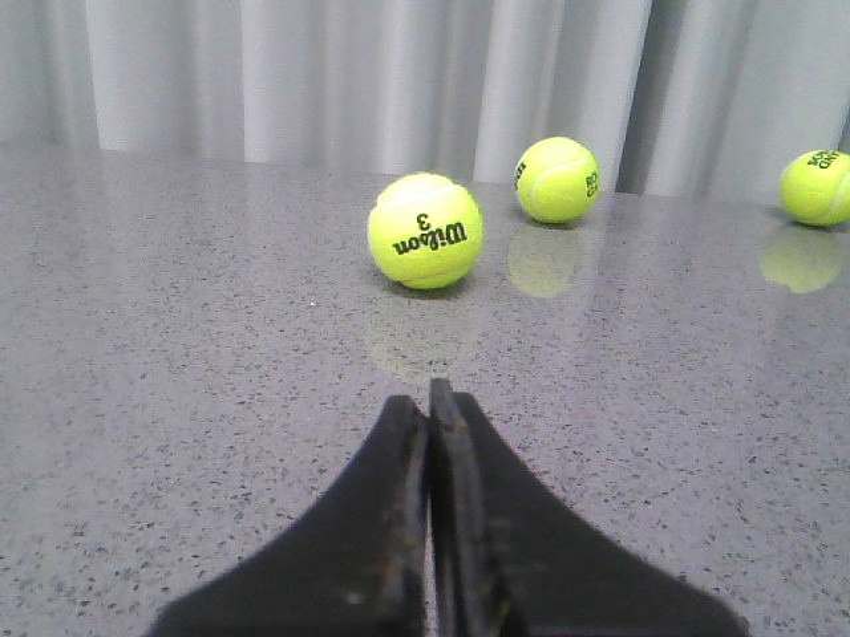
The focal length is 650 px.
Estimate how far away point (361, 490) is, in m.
0.079
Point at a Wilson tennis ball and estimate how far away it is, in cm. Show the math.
Location: (816, 179)
Endpoints: (814, 150), (814, 224)
Apparent size = 224 - 150 = 74 px
True size ~ 6.3 cm
Depth = focal length * true size / apparent size = 650 * 6.3 / 74 = 55.3 cm
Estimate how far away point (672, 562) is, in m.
0.205
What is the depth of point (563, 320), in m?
0.363
